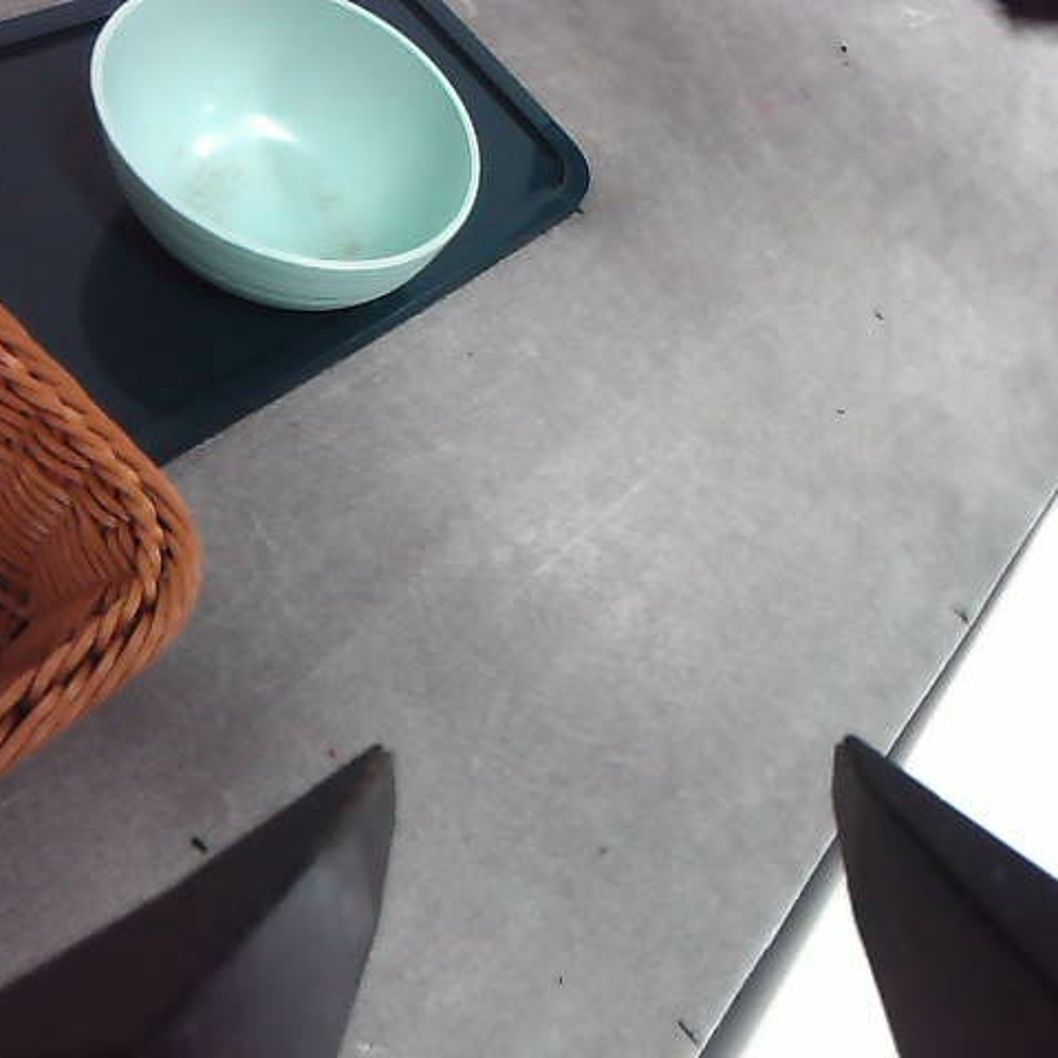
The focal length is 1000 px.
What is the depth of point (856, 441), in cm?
46.6
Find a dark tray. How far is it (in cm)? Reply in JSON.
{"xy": [7, 170], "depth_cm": 33.3}
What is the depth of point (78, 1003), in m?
0.072
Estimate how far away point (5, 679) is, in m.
0.227
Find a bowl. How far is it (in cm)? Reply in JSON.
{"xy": [296, 153], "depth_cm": 38.2}
